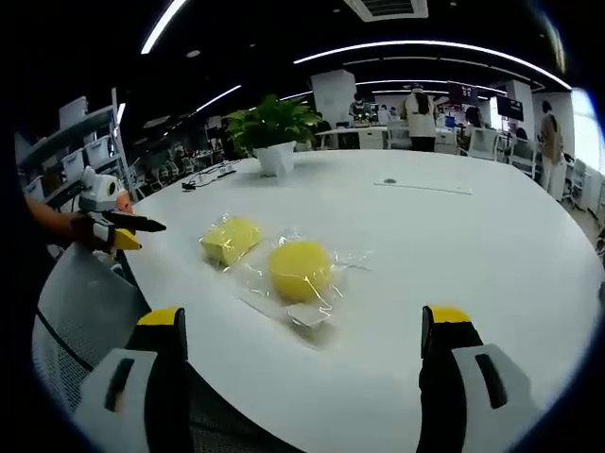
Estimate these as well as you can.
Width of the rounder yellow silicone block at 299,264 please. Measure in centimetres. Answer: Approximately 7.1 cm
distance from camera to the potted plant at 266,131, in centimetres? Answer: Approximately 68.6 cm
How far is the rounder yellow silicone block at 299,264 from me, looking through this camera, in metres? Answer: Approximately 0.230 m
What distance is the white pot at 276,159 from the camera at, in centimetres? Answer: Approximately 74.6 cm
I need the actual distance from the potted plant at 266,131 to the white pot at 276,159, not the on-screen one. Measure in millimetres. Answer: Approximately 120 mm
